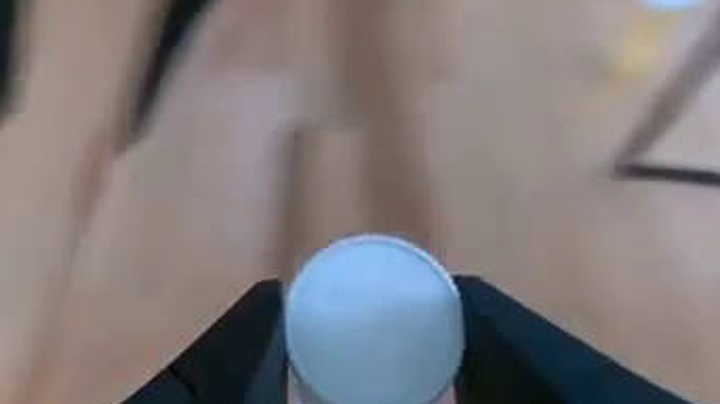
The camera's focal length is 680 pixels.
- How much distance separates the camera from point column 356, row 373? Tell me briefly.
- About 3.6 inches from the camera.
- Which has more distance from the camera: point column 554, row 167 or point column 645, row 11? Tell me briefly.
- Point column 645, row 11, I'd say.
- What is the distance between point column 645, row 11 and point column 13, row 207, measured point to point? Answer in a sentence.
- I'd say 17.5 inches.
- Work out whether point column 643, row 118 or point column 13, row 207 is the more distant one. Answer in a sentence.
- It's point column 643, row 118.
- does point column 118, row 266 sit further than 7 inches away from the lens
(yes/no)
- Yes
- How far off is point column 49, row 322 from whoever took this picture? Tell me briefly.
- Roughly 11.4 inches from the viewpoint.
